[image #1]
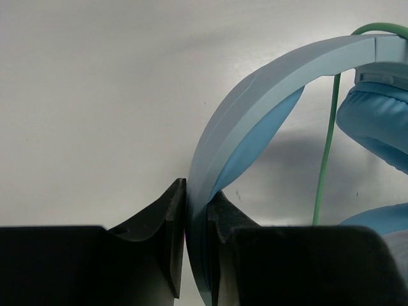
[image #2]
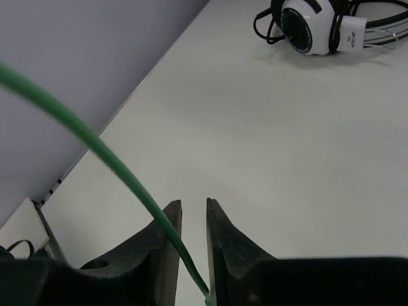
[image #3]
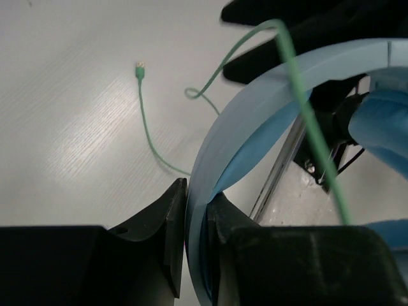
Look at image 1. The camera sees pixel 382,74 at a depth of 120 mm.
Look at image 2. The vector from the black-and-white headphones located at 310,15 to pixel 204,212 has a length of 284 mm.
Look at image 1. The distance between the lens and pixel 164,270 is 71 mm.
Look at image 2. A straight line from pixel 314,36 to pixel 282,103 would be 94 mm long.
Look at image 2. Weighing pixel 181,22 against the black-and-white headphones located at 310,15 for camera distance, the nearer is the black-and-white headphones located at 310,15.
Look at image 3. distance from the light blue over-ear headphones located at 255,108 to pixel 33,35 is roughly 454 mm
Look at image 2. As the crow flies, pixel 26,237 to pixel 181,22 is 611 mm.
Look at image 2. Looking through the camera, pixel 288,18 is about 419 mm away.
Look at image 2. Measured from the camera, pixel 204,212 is 404 mm away.
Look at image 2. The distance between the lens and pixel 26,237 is 601 mm.
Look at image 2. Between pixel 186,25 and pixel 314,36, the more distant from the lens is pixel 186,25.
